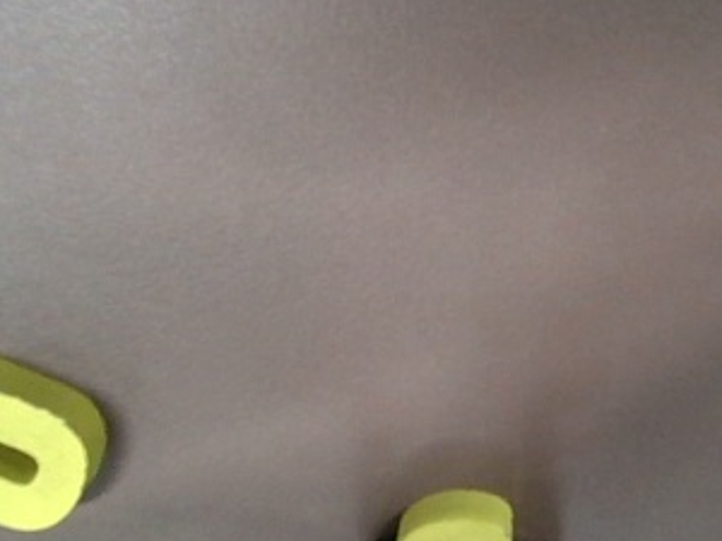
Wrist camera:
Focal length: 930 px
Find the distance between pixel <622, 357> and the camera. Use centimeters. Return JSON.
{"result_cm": 13.9}
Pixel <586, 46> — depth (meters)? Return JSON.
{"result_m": 0.124}
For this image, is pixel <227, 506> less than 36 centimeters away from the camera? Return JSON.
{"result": true}
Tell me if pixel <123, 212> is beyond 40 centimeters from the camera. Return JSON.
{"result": false}
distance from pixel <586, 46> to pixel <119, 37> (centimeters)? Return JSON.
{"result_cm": 6.3}
